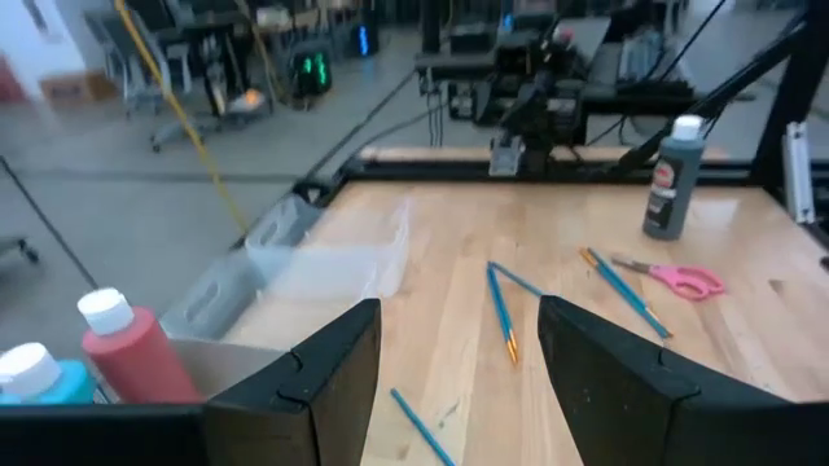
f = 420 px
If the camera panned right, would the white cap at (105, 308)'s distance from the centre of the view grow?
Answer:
Yes
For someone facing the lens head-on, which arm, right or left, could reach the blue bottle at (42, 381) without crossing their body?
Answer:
Right
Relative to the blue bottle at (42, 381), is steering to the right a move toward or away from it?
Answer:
Away from
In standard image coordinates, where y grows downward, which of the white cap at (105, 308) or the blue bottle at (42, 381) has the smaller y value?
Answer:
The white cap
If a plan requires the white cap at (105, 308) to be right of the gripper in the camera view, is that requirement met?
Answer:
No
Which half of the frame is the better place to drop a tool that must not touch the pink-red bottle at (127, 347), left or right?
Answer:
Right
